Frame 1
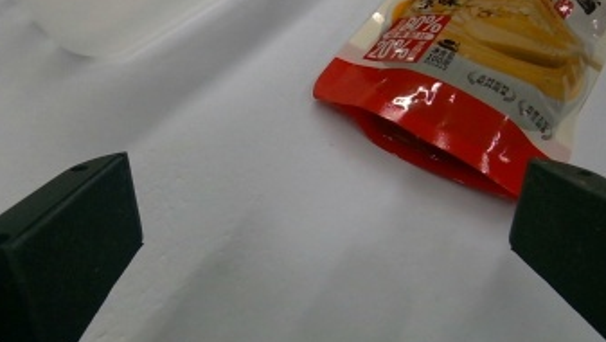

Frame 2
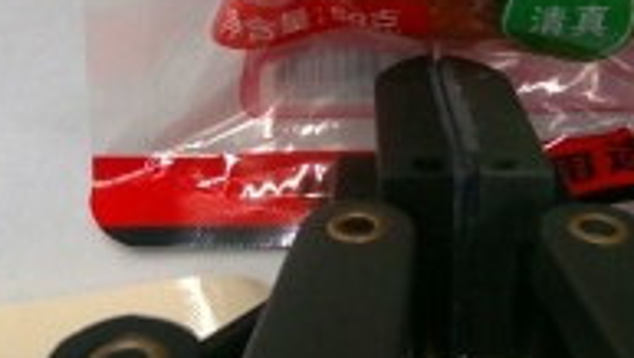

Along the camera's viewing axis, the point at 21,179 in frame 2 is 120mm out.
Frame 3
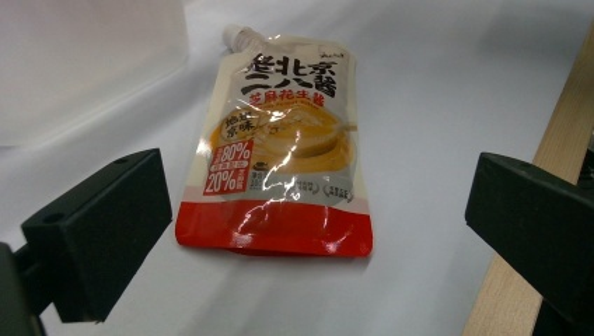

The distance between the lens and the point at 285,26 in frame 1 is 174mm.
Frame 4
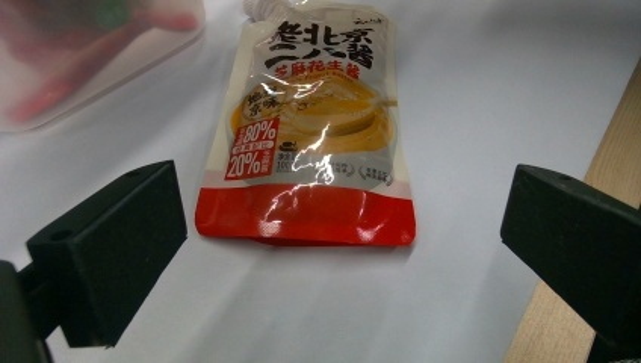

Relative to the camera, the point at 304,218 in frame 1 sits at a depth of 127mm.
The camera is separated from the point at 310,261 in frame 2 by 69mm.
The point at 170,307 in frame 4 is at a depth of 122mm.
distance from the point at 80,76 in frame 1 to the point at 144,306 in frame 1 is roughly 103mm
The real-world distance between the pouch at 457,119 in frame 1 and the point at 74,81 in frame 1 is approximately 149mm.
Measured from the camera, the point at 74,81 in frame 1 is 158mm away.
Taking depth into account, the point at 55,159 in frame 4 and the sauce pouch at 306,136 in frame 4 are 124mm apart.
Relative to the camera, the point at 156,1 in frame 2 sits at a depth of 120mm.
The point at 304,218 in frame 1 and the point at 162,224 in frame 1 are 47mm apart.
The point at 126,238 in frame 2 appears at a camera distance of 101mm.
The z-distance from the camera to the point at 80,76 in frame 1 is 160mm.
